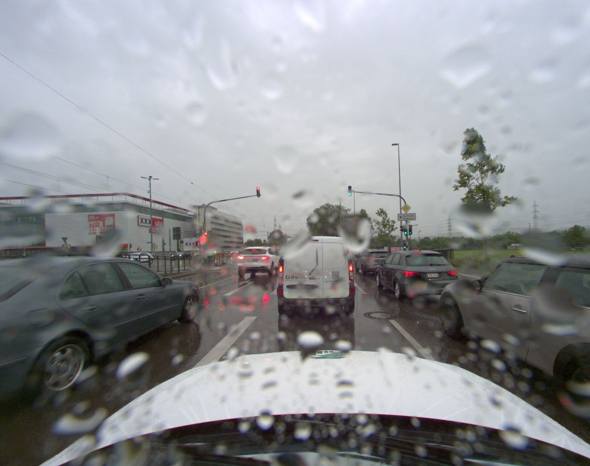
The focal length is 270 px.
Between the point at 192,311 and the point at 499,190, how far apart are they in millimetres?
16171

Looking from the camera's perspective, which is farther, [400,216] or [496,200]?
[400,216]

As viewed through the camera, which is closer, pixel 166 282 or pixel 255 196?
pixel 166 282

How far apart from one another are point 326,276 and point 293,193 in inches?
74.3

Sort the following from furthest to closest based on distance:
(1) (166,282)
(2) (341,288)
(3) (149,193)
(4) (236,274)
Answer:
(3) (149,193), (4) (236,274), (2) (341,288), (1) (166,282)

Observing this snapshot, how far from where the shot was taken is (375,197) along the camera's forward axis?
23.0 meters

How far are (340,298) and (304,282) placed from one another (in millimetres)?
831

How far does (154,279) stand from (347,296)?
3665 mm

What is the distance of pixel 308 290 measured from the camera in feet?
19.0

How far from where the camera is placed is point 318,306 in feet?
18.6

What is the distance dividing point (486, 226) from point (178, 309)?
56.3 feet

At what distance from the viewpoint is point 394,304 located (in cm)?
721

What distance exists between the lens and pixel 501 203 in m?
14.7

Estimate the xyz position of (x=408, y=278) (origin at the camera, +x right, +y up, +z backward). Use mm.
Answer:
(3085, -1224, -7096)

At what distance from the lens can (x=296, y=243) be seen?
5955 mm

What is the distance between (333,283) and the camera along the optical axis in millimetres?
5802

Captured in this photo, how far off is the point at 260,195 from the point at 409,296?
18333 millimetres

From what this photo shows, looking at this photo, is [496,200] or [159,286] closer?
[159,286]

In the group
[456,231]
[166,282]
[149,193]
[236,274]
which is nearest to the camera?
[166,282]

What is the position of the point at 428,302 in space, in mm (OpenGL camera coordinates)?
(3497, -1805, -6791)

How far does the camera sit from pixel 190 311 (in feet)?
19.0

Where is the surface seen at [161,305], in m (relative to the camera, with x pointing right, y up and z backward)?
(-2.22, -1.21, -4.78)

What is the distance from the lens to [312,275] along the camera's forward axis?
19.1 ft
